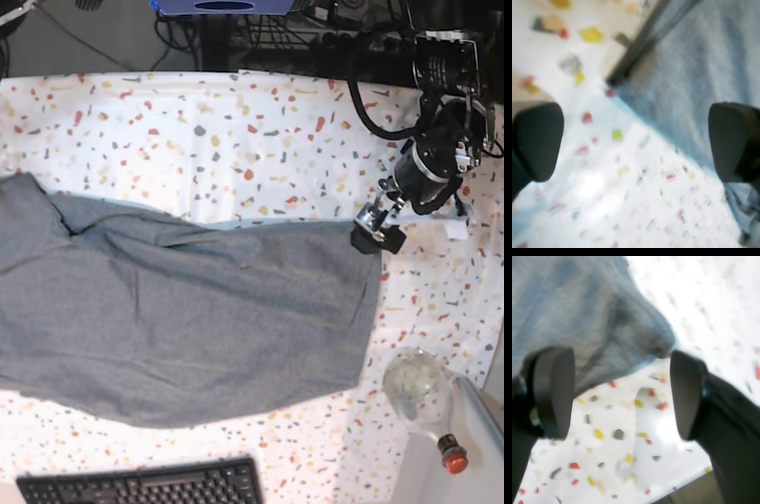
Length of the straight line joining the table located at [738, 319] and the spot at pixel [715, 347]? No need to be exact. 0.04 m
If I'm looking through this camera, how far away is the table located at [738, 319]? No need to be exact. 0.22 m
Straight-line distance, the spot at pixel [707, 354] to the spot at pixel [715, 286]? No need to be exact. 0.07 m
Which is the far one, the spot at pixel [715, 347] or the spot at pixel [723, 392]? The spot at pixel [715, 347]
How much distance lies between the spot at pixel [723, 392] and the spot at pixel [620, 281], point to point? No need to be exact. 0.19 m
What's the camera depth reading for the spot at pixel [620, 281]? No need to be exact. 0.23 m
